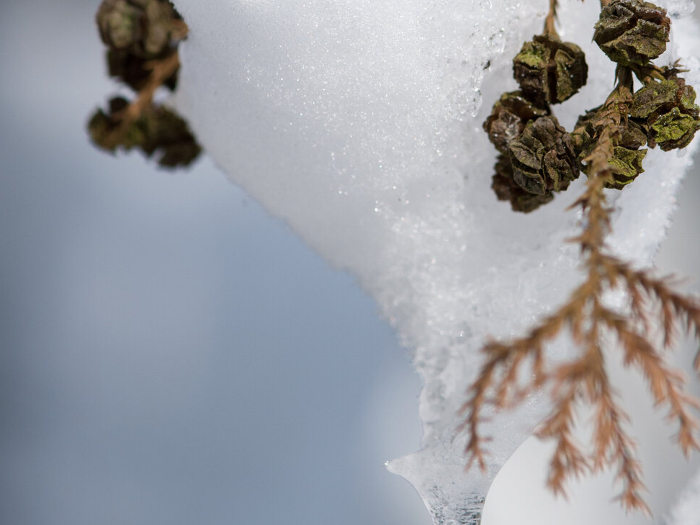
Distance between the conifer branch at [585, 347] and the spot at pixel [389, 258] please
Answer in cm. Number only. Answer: 5
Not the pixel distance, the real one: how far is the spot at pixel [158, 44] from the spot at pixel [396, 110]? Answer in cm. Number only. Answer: 4
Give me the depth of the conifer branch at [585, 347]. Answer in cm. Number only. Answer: 16
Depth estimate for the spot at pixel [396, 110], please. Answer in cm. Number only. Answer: 19
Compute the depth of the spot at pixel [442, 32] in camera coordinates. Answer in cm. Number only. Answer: 19
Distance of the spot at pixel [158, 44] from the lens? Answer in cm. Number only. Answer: 21
